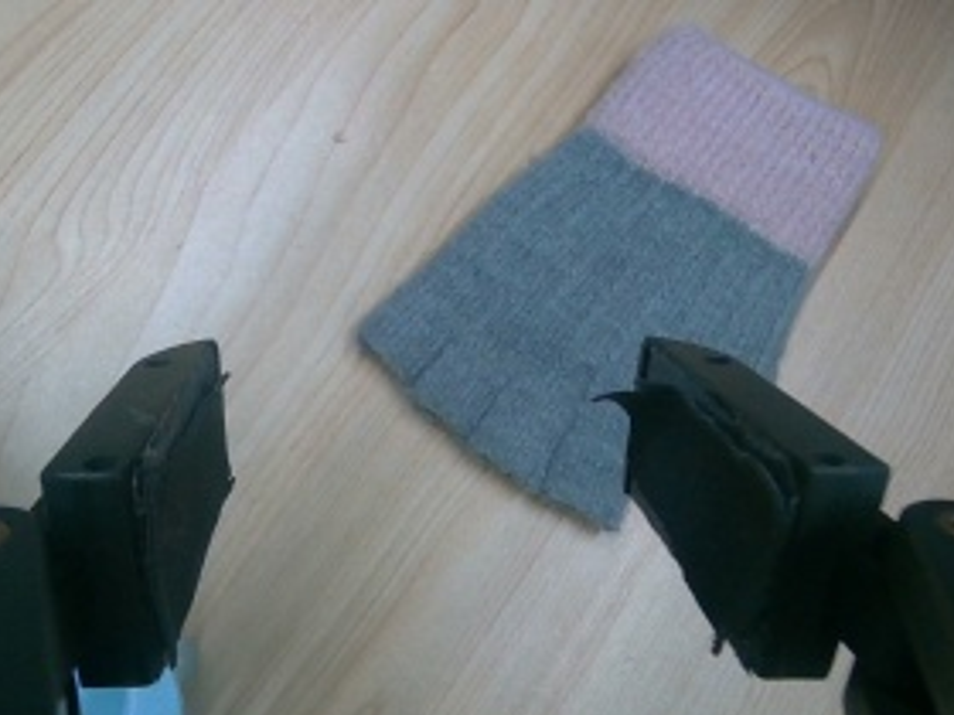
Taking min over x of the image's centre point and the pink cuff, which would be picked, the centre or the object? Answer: the centre
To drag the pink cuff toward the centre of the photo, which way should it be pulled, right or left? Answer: left
